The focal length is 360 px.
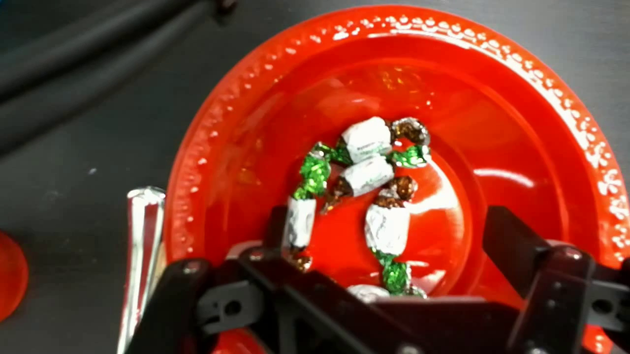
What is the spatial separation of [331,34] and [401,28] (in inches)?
1.07

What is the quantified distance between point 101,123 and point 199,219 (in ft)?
0.29

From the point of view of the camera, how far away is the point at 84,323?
0.17 meters

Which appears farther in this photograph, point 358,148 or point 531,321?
point 358,148

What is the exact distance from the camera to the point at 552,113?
14.4 cm

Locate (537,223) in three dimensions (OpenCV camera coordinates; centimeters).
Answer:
(9.8, 2.1, 16.1)

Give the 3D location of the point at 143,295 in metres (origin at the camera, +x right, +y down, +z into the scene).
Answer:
(-0.080, 0.054, 0.165)

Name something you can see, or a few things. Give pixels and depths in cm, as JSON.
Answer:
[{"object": "red bowl", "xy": [531, 127], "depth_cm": 15.3}]

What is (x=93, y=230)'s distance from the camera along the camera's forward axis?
0.556ft

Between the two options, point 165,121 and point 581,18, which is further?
point 581,18

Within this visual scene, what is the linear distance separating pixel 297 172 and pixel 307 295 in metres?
0.09

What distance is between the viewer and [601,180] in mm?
142

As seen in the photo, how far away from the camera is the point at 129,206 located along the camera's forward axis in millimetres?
168

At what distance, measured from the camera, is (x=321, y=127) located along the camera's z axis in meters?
0.17

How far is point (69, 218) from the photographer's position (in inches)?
6.65

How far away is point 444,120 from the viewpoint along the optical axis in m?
0.17

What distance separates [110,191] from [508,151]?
185 mm

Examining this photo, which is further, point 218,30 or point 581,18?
point 581,18
